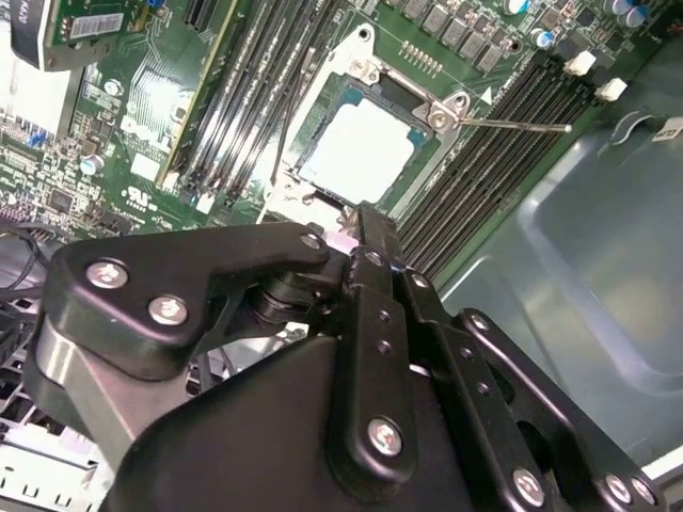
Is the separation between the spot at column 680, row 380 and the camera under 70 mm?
no
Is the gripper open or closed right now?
The gripper looks closed, with its fingertips together.
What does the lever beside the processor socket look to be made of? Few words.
Shiny metal, probably steel
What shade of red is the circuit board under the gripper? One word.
Green
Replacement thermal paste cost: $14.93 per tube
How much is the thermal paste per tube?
The thermal paste costs $14.93 per tube.
